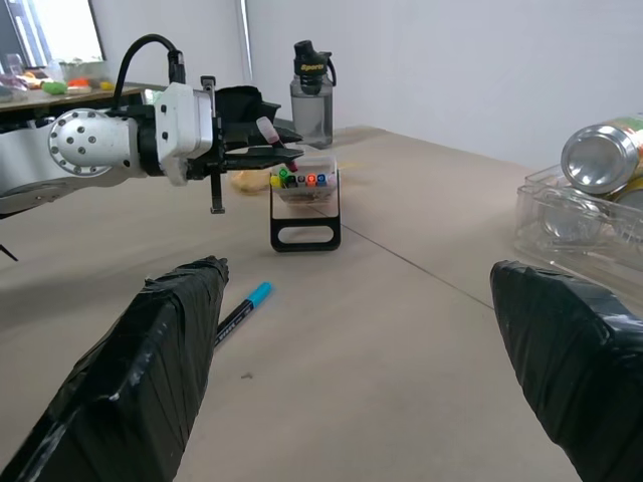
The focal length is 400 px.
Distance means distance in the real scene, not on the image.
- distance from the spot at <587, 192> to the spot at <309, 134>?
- roughly 51.1 cm
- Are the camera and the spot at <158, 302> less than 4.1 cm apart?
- no
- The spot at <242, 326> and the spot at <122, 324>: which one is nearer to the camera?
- The spot at <122, 324> is closer to the camera.
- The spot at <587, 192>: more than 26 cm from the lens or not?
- yes
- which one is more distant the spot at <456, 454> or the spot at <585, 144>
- The spot at <585, 144> lies farther out.
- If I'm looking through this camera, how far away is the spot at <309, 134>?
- About 75.6 cm.
